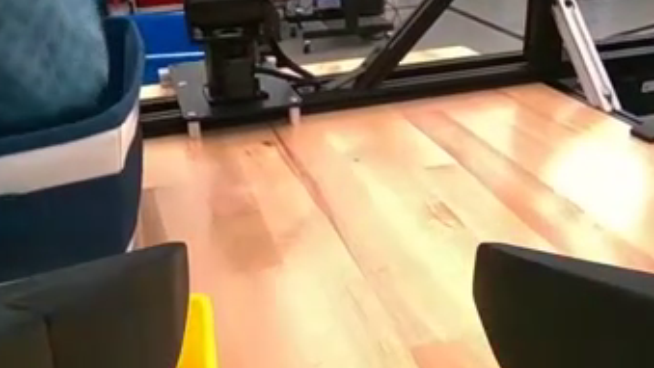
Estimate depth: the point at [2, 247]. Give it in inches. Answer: About 13.2 in from the camera.
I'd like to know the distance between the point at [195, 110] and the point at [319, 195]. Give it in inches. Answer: Looks like 8.0 in.
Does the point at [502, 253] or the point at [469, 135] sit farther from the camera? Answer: My answer is the point at [469, 135].
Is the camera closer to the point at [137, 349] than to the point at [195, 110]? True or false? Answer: true
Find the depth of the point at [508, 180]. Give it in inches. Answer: About 21.2 in.
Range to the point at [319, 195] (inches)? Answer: Estimated at 20.6 in.
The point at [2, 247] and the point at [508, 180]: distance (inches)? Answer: It's about 15.4 in.
